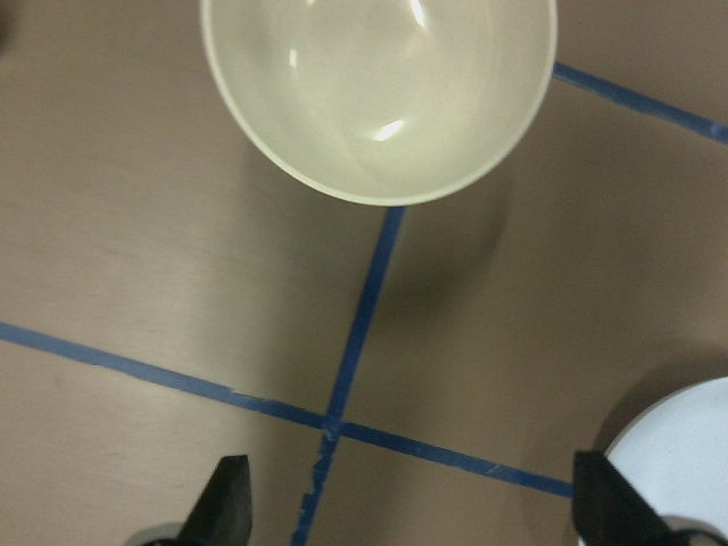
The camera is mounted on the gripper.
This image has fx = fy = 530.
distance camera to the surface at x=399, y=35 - 28.3 centimetres.
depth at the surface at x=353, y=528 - 33.0 centimetres.
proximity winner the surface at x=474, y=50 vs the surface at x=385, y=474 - The surface at x=474, y=50.
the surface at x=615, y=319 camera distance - 32.4 centimetres.
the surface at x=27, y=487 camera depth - 31.4 centimetres.
